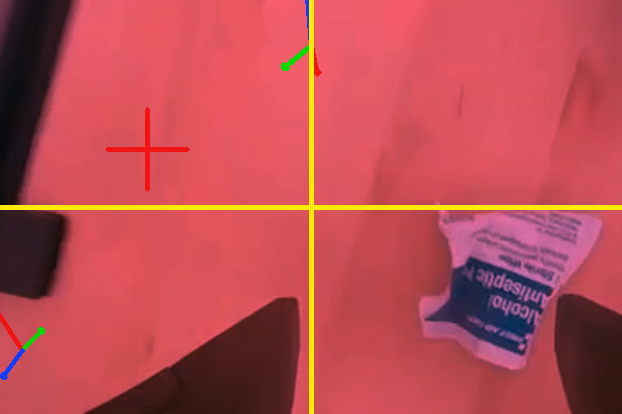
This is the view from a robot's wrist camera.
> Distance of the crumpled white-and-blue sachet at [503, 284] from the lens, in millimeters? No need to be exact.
About 151 mm
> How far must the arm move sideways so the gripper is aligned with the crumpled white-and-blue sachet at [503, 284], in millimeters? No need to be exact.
Right: 22 mm
